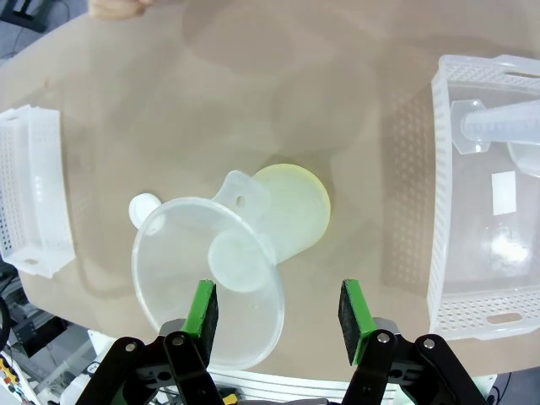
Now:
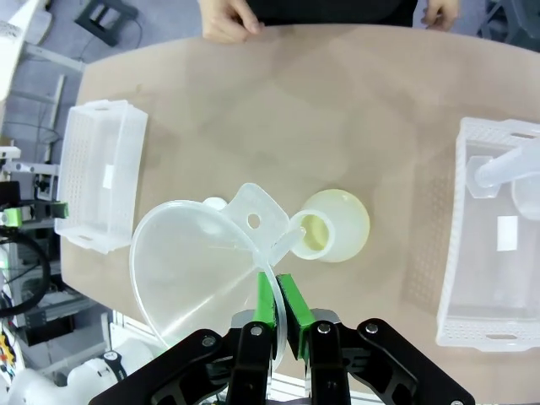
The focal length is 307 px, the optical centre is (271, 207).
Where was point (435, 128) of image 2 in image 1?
[402, 69]
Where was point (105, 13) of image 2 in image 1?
[29, 2]
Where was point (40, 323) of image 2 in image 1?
[30, 335]
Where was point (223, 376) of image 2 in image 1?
on the gripper
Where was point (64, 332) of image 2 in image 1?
[58, 332]
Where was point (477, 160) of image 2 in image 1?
[460, 106]
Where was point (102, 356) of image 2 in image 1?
[86, 370]
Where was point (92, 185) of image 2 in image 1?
[26, 200]
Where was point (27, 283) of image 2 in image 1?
[10, 297]
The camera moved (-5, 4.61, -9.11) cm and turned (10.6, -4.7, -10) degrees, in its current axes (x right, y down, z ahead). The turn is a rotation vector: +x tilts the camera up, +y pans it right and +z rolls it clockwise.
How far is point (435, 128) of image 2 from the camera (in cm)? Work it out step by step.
In image 1: (402, 69)
Lens distortion: too large to triangulate
Estimated depth ≈ 39.2 cm
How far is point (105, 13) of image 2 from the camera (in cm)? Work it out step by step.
In image 1: (29, 2)
Lens distortion: too large to triangulate
Estimated depth ≈ 168.0 cm
